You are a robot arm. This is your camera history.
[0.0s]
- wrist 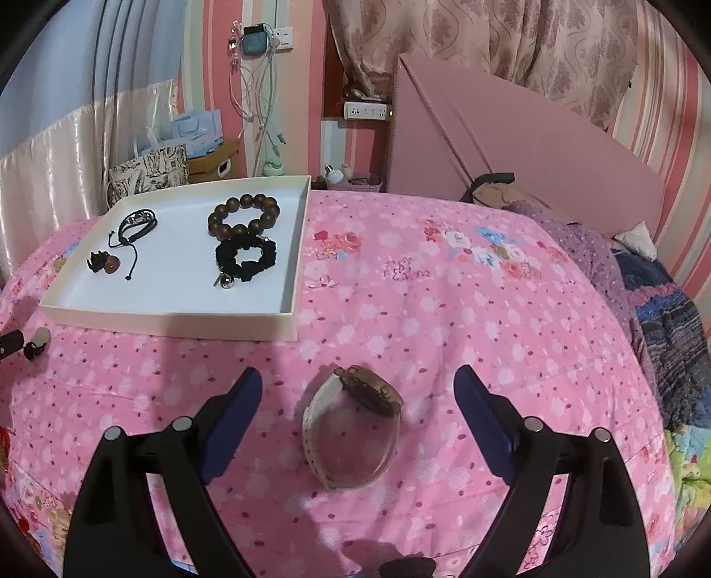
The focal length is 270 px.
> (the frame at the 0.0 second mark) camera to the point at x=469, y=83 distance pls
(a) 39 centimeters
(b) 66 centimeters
b
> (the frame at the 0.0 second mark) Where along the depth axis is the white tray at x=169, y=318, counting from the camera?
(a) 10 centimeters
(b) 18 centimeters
b
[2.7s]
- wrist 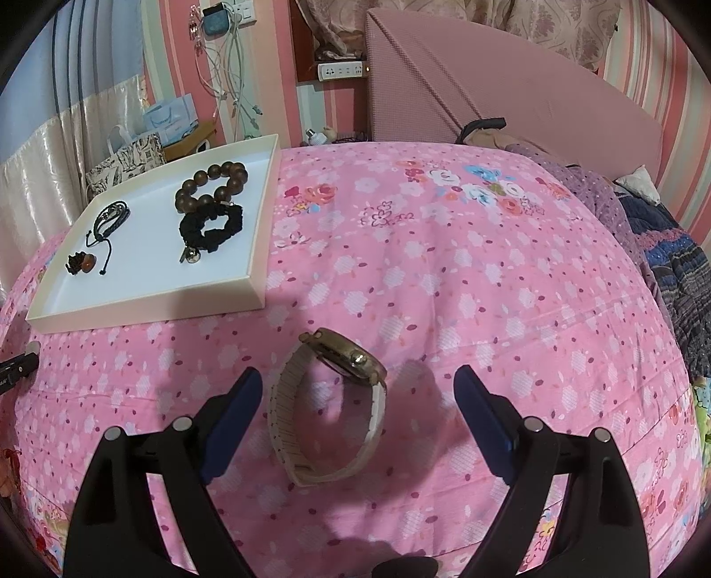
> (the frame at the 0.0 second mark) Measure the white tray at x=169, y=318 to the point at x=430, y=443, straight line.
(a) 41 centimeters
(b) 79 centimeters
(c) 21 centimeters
c
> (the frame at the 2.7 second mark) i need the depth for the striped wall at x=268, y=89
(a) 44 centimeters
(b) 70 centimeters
b
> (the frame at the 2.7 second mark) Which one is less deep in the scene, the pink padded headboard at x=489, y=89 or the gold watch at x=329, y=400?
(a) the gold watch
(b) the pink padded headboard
a
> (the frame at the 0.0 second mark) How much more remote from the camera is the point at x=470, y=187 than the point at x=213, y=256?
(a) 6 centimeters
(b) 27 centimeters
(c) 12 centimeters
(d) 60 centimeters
d
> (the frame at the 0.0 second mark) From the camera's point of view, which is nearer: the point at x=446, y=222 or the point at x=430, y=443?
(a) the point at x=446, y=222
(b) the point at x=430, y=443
b
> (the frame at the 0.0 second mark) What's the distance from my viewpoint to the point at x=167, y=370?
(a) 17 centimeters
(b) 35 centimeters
a
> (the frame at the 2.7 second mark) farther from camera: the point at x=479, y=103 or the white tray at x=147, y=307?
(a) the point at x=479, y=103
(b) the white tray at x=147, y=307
a
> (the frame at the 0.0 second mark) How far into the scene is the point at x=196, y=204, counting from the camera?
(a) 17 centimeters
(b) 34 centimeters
b
